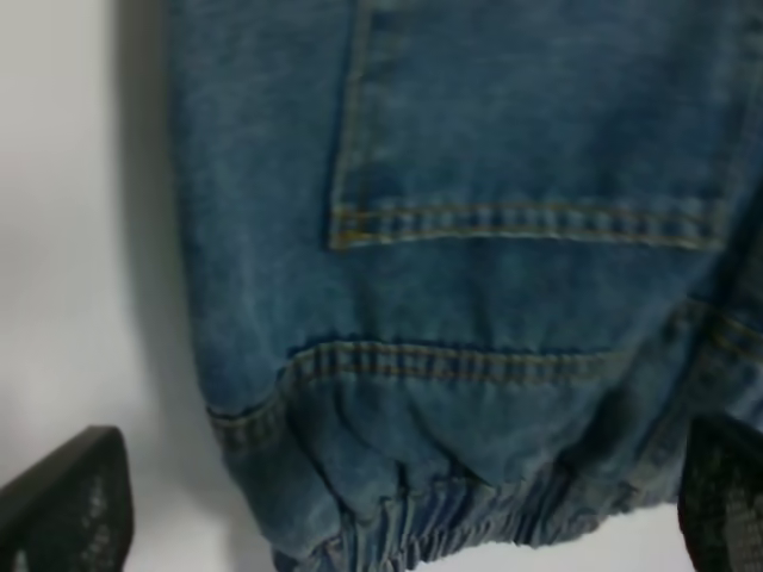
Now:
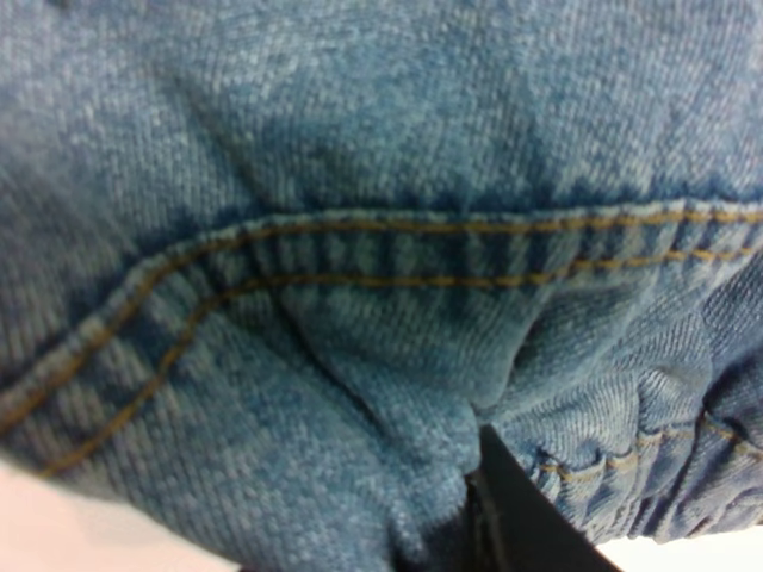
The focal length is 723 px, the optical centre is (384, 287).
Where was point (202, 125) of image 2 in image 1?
[364, 300]
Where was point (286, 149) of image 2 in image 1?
[400, 315]
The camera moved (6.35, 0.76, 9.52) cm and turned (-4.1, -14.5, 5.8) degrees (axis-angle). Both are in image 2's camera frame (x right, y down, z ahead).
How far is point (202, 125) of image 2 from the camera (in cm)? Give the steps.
In image 1: (364, 300)
Lens distortion: small
Without the rotation = (364, 300) rotated by (4.1, 14.5, -5.8) degrees = (548, 240)
Shift in x = 548 − 202 = 346 px
Pixels from centre = 548 − 384 = 164 px
Depth = (focal length × move right − pixels from centre × move ahead) / shift = (723 × 6.35 − 164 × 9.52) / 346 = (4591.05 − 1561.28) / 346 = 3029.77 / 346 = 8.8 cm
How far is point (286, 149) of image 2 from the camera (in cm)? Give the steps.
In image 1: (400, 315)
Lens distortion: small
Without the rotation = (400, 315) rotated by (4.1, 14.5, -5.8) degrees = (588, 252)
Shift in x = 588 − 286 = 302 px
Pixels from centre = 588 − 384 = 204 px
Depth = (focal length × move right − pixels from centre × move ahead) / shift = (723 × 6.35 − 204 × 9.52) / 302 = (4591.05 − 1942.08) / 302 = 2648.97 / 302 = 8.8 cm
